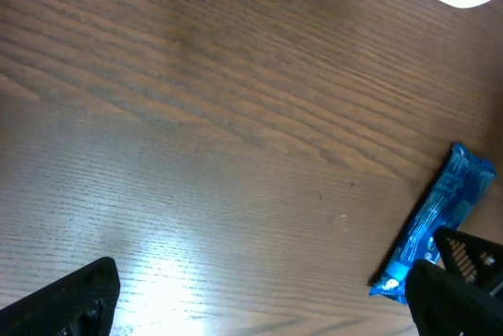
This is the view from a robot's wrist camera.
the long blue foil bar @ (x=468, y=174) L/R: Right.
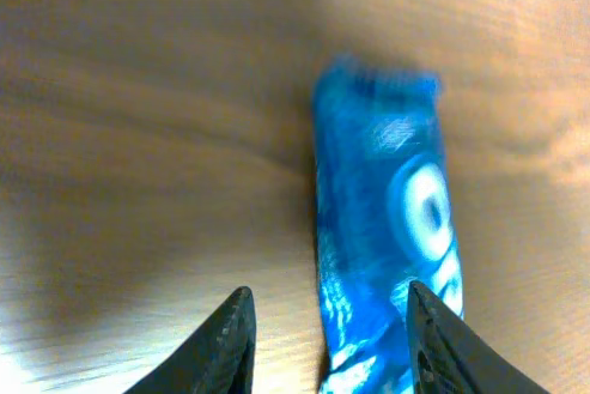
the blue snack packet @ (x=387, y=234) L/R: Right.
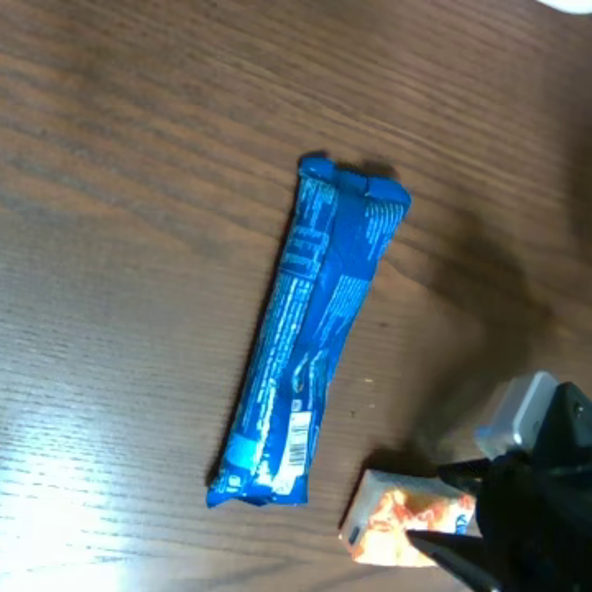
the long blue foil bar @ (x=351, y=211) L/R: Right.
